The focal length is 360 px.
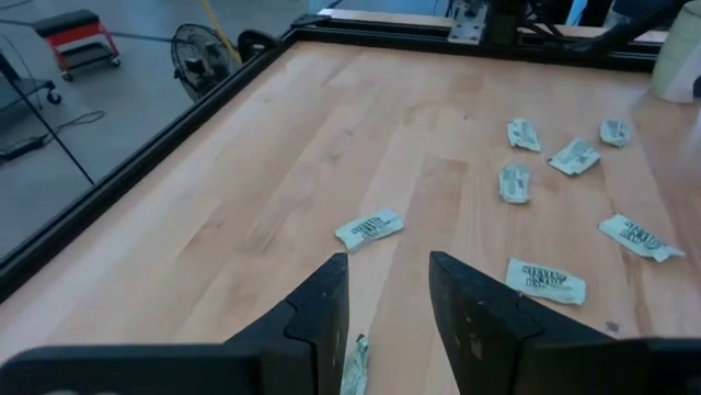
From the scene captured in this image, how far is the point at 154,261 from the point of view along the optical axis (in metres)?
0.322

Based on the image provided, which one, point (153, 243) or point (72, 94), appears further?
point (72, 94)

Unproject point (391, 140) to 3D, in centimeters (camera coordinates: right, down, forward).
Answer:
(4.7, -7.4, 43.8)

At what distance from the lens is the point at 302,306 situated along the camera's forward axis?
71 mm

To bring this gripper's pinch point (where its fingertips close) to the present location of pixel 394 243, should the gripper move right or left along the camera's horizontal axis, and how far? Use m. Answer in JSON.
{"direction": "right", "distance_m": 0.028}

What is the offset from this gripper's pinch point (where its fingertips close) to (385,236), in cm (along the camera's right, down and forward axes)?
(1.9, 1.4, 22.1)

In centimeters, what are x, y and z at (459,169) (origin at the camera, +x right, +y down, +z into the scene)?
(11.7, -3.5, 39.3)

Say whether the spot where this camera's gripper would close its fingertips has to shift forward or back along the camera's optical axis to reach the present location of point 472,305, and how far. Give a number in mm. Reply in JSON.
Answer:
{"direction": "back", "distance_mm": 34}

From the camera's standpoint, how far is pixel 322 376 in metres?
0.065

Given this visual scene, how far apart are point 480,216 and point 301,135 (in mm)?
240

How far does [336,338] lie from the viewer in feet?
0.258

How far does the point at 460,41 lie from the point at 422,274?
462 mm

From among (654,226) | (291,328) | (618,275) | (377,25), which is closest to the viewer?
(291,328)

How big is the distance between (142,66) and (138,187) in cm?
297.0

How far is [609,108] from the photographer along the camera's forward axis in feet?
1.531

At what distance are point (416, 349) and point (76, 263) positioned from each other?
1.026 ft

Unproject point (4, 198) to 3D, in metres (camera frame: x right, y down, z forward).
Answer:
(-1.709, -0.016, 1.724)

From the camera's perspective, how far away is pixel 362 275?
30.1cm

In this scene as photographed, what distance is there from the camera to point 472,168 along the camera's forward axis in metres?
0.393

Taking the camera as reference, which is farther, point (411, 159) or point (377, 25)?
point (377, 25)

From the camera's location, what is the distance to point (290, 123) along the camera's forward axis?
474mm

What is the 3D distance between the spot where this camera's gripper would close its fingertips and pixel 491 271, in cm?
22.0

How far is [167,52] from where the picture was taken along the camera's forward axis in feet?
9.679

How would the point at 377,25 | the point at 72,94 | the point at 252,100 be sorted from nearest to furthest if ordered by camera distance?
the point at 252,100 < the point at 377,25 < the point at 72,94

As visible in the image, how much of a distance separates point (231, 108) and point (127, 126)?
6.766 feet

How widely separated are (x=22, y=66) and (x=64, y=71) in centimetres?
28.8

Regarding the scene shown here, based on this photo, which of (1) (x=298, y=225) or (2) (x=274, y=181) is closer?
(1) (x=298, y=225)
